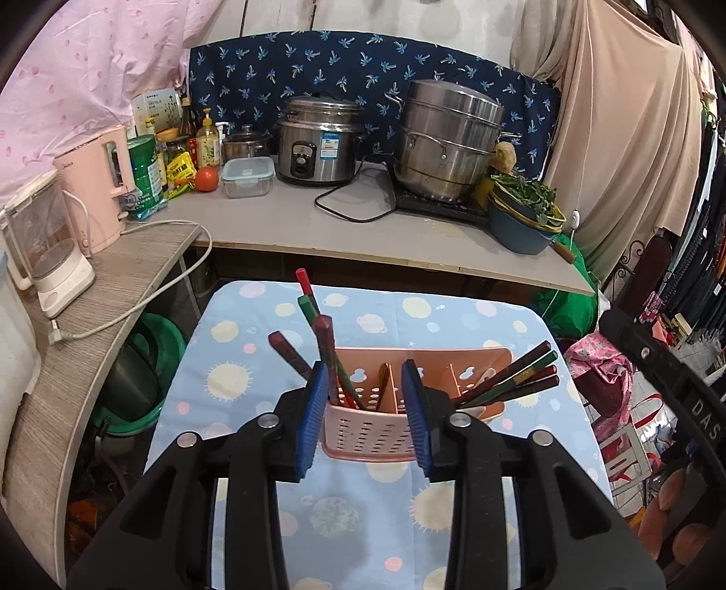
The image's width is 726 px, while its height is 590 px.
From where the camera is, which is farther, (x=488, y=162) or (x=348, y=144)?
(x=348, y=144)

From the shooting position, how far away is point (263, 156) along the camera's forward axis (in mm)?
756

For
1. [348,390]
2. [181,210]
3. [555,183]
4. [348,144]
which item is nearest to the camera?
[348,390]

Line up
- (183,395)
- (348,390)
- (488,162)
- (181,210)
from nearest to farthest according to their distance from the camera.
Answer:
(348,390), (183,395), (181,210), (488,162)

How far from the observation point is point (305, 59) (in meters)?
0.69

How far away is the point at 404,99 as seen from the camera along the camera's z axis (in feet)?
1.97

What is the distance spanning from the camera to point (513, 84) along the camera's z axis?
716mm

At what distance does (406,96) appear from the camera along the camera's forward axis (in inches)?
23.45

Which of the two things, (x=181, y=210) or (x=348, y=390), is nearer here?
(x=348, y=390)

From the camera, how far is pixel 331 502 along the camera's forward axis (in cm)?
24.7

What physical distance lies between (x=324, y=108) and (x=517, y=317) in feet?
2.29

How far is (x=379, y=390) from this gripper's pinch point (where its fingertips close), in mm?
167

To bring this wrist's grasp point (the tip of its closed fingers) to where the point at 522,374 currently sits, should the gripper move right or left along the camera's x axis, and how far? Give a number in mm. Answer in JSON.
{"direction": "right", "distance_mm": 118}

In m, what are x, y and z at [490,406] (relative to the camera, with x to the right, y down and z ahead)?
(0.133, 0.118, 0.254)

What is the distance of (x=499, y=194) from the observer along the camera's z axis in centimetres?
64.5

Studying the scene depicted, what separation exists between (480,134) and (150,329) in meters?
0.97

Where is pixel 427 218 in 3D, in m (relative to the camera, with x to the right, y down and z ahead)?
(0.174, -0.208, 0.729)

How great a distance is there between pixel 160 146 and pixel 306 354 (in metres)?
0.81

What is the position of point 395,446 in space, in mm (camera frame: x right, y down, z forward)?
(33, 160, 261)

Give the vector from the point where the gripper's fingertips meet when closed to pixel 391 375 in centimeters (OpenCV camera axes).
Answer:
(2.6, 4.1, 12.1)

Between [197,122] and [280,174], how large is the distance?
527 mm

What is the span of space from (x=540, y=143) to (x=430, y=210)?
0.60 metres

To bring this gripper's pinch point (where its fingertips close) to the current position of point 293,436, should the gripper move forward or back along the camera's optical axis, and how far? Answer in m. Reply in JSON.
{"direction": "back", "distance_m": 0.058}

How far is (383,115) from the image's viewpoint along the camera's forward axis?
86.2cm

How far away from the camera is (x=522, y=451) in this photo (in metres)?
0.06

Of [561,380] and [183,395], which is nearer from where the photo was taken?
[183,395]

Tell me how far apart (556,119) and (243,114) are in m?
1.23
